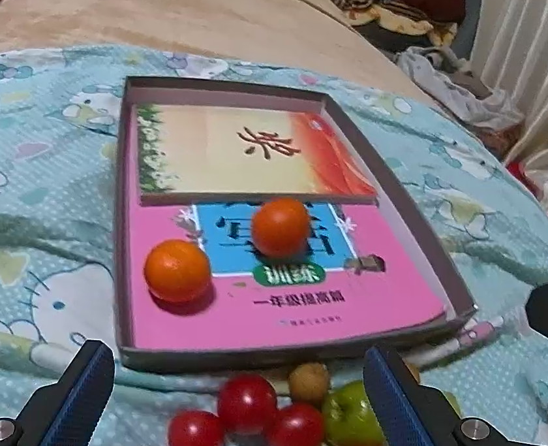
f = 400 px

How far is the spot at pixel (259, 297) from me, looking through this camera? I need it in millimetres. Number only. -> 246
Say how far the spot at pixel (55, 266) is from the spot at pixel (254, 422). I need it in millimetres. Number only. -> 149
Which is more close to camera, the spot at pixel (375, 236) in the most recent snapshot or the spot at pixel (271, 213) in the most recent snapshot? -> spot at pixel (271, 213) in the most recent snapshot
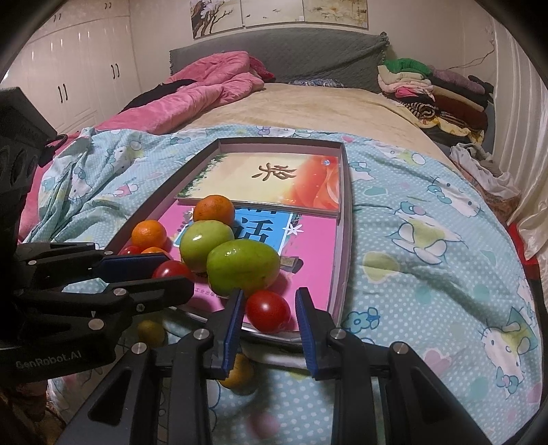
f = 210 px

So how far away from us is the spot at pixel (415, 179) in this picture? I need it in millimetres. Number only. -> 270
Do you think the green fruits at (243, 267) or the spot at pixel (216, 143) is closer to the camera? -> green fruits at (243, 267)
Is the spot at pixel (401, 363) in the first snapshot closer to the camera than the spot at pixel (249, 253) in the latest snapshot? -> Yes
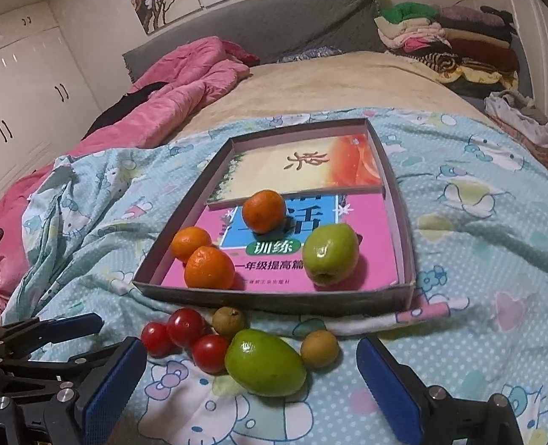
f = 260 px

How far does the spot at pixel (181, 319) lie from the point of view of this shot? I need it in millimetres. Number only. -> 172
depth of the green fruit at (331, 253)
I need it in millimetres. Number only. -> 166
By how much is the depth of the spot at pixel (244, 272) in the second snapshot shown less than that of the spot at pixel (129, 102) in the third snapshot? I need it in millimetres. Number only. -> 1106
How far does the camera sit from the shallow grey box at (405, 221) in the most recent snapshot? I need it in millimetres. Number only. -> 176
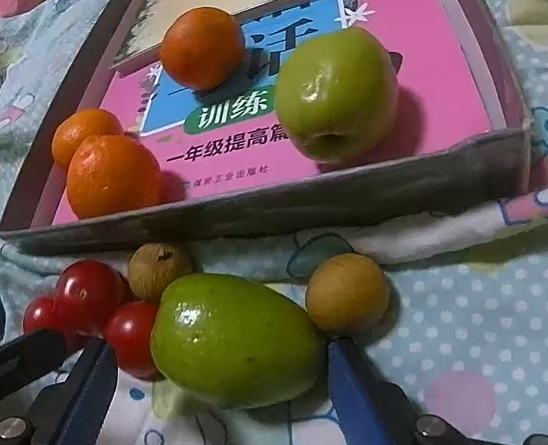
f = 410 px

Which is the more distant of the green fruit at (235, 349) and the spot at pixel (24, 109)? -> spot at pixel (24, 109)
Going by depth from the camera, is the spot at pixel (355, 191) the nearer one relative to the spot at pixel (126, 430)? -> Yes
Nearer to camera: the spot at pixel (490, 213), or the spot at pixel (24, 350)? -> spot at pixel (490, 213)
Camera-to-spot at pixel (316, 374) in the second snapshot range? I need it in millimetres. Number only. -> 65
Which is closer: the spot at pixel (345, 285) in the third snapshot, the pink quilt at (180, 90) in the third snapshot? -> spot at pixel (345, 285) in the third snapshot
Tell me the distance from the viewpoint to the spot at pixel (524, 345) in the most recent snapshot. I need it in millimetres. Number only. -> 95
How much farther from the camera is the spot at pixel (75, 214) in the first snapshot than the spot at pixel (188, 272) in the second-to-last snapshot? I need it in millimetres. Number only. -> 50
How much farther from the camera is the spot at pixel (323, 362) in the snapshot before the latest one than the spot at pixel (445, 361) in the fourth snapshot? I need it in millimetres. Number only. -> 36
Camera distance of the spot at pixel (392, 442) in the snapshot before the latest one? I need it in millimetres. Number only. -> 96
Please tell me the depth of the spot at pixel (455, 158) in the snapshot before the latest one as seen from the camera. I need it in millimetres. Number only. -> 276
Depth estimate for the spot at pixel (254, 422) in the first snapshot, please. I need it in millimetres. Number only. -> 174
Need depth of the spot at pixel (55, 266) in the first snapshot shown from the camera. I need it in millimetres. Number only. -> 220
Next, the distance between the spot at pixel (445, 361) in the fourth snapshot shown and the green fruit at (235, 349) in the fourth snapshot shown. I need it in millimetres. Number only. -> 60
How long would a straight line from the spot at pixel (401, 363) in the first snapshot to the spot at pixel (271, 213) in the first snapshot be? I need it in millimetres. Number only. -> 165
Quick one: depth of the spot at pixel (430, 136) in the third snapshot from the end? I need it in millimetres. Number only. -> 956
